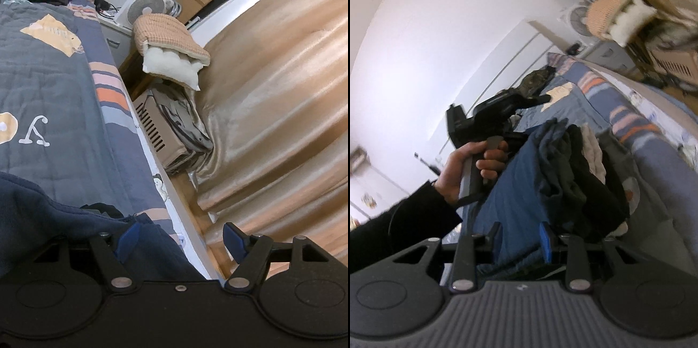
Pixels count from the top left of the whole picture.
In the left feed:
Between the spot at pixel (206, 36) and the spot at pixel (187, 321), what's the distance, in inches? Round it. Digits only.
53

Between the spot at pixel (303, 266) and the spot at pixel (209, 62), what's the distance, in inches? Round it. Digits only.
46

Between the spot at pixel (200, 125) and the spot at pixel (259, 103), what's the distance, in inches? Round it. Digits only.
13

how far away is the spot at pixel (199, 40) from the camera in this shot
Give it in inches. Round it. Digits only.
42

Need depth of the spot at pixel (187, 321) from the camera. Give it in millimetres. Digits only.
43

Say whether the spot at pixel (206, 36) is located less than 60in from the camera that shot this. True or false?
True

